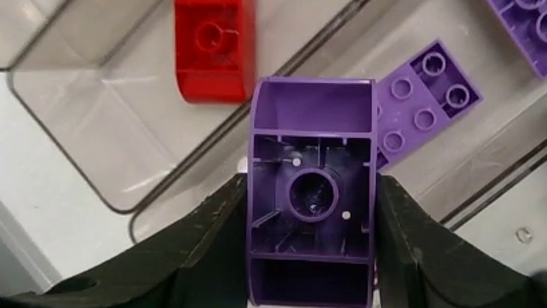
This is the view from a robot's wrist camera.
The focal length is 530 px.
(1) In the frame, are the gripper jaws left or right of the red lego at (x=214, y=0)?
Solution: right
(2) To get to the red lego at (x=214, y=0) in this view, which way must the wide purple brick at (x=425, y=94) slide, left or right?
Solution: left
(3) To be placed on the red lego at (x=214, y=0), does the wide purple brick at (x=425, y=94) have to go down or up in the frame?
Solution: up
